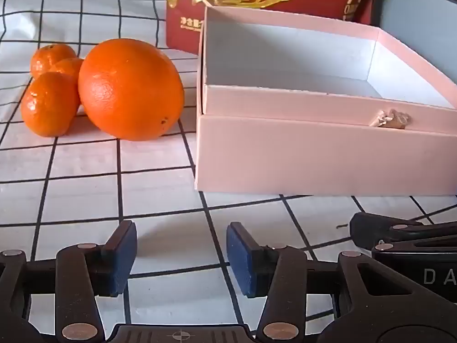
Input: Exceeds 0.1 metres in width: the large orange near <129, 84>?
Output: No.
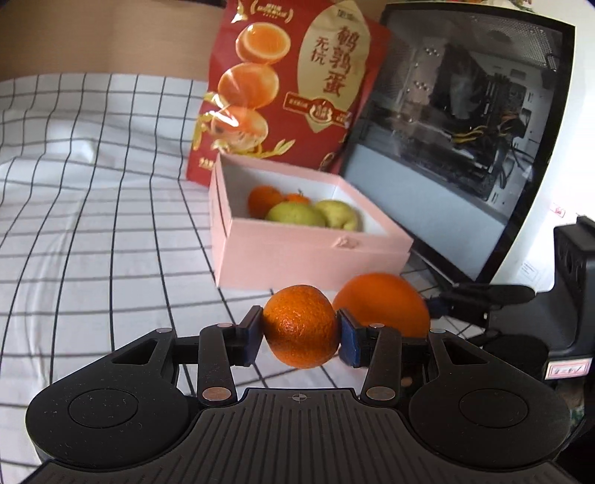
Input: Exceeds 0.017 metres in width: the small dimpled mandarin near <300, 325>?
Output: Yes.
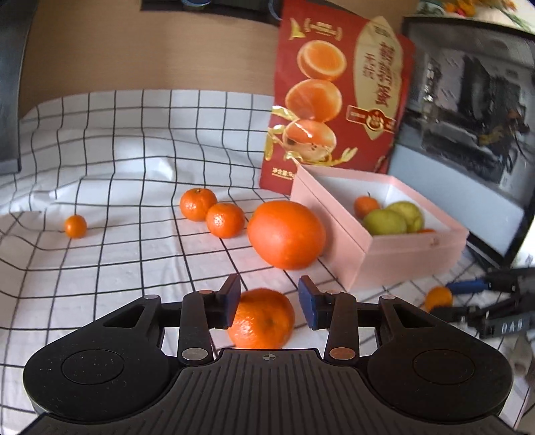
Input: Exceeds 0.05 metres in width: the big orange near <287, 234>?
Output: Yes.
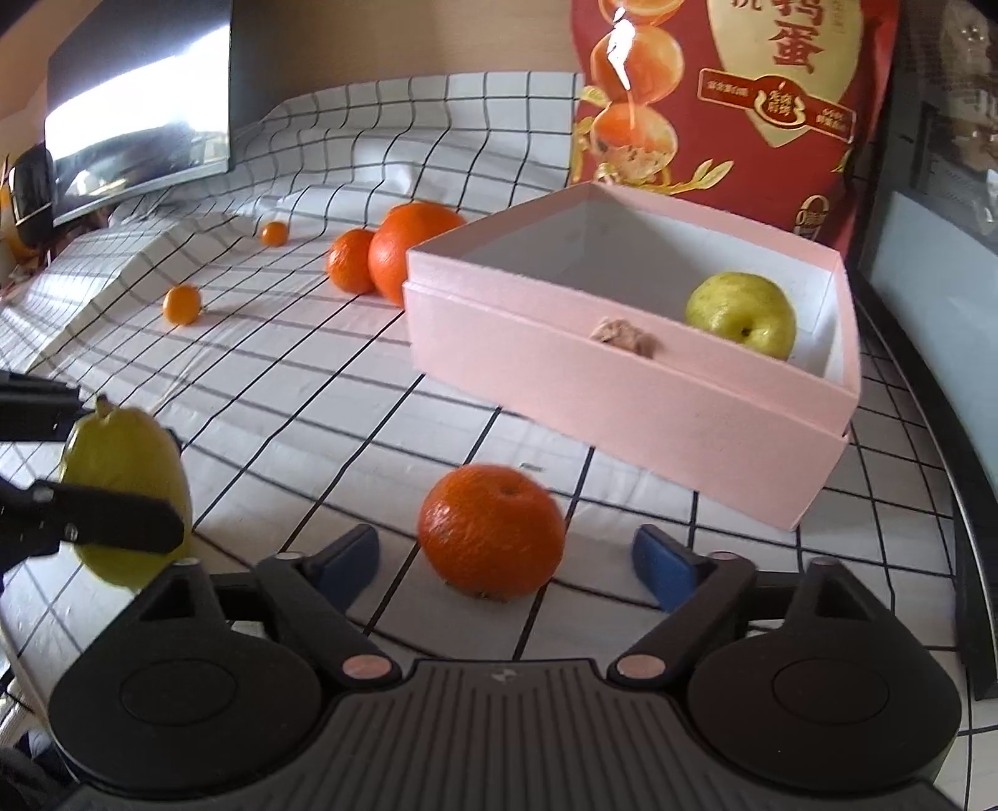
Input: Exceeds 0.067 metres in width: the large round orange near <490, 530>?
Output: No.
